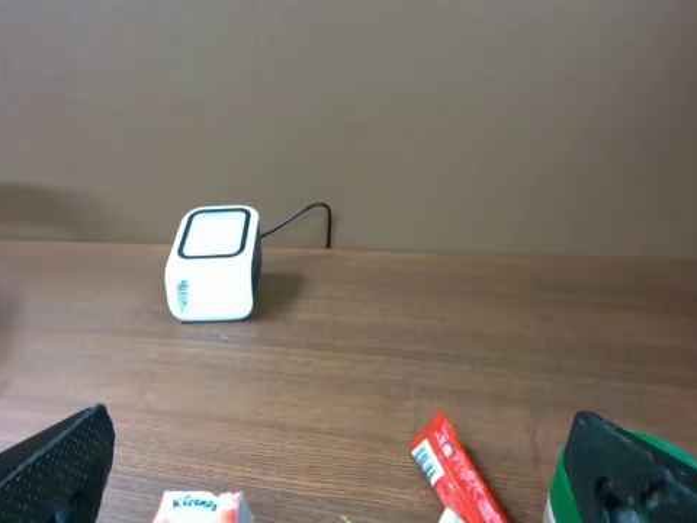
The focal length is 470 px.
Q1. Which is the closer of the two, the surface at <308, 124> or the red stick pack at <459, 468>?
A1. The red stick pack at <459, 468>

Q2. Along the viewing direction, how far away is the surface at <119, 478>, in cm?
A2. Around 31.4 cm

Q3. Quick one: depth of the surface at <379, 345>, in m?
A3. Around 0.443 m

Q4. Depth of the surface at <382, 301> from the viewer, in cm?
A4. Around 51.6 cm

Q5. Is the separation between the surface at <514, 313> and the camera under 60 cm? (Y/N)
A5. Y

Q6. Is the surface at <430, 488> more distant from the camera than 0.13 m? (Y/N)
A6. Y

